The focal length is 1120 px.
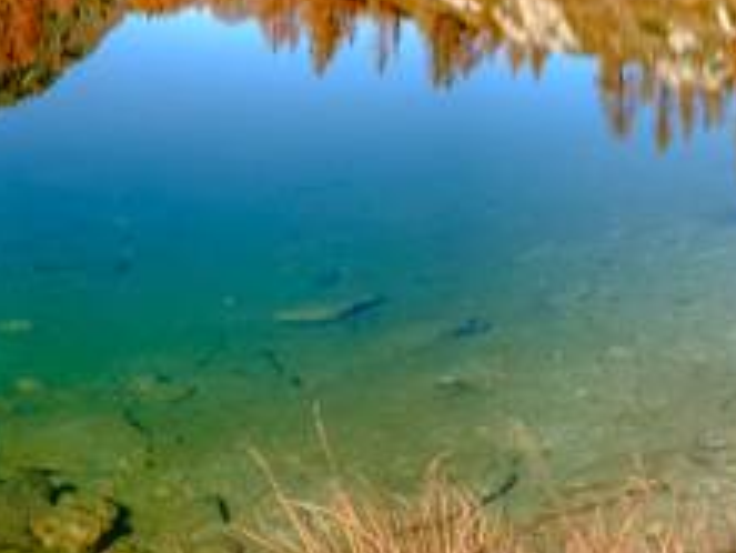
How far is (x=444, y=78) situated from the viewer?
164 ft

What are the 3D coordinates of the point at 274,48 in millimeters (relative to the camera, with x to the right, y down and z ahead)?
(-5698, -12790, 62050)

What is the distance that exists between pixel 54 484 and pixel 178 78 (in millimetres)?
37860

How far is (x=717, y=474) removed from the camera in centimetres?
1392

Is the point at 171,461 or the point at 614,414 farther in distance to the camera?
the point at 614,414

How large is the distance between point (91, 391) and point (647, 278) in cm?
1126

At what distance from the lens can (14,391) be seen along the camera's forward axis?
1475 centimetres

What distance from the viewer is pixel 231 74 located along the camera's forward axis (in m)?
50.5

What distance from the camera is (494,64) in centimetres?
5462

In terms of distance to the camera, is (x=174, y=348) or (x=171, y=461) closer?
(x=171, y=461)

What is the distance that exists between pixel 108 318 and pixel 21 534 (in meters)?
6.75

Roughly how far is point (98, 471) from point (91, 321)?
5.06 metres

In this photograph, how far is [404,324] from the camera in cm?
1856

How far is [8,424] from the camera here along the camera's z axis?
1380 centimetres

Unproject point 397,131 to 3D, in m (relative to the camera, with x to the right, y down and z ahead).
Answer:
(0.53, -4.76, 37.03)

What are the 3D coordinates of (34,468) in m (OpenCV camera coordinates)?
(-3.95, 2.23, 12.77)

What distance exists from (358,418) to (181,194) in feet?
43.5

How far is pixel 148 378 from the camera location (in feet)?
51.0

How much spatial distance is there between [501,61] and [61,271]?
3911 centimetres

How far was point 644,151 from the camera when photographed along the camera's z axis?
113 ft
